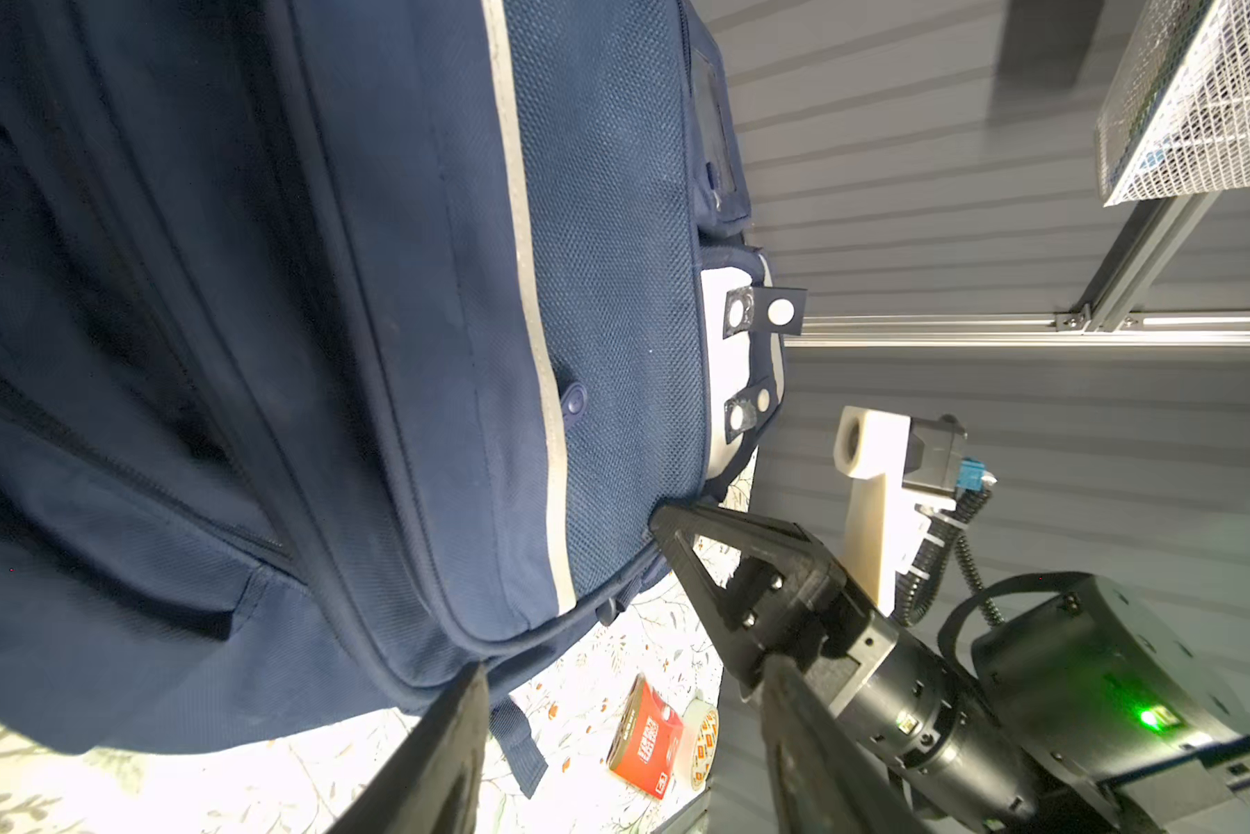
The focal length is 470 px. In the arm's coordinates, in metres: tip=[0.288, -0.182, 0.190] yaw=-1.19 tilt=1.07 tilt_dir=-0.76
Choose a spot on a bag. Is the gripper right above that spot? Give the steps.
Bag: pixel (341, 287)
Spot straight below the gripper: (369, 587)
Gap right in the picture ≈ -0.014 m
Gap up in the picture ≈ 0.078 m
Picture right, in the arm's axes = (cos(yaw), sin(yaw)) = (cos(-1.19), sin(-1.19)) = (0.372, -0.928)
Picture up, in the arm's axes = (-sin(yaw), cos(yaw)) = (0.928, 0.372)
Move = gap right × picture right + gap up × picture up = -0.014 × (0.372, -0.928) + 0.078 × (0.928, 0.372) = (0.067, 0.042) m
New position = tip + move = (0.288, -0.182) + (0.067, 0.042) = (0.355, -0.140) m
Length of the move = √(0.067² + 0.042²) = 0.079 m
Lined up (within 0.02 m)? 0.079 ≥ 0.02, so no
